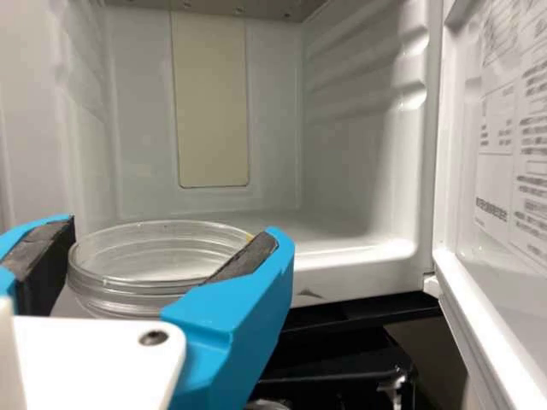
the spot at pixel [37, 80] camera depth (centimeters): 23.4
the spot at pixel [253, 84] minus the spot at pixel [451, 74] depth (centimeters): 24.8
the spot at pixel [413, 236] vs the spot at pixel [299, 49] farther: spot at pixel [299, 49]
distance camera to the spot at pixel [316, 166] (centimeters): 52.3
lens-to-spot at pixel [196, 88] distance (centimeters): 52.0
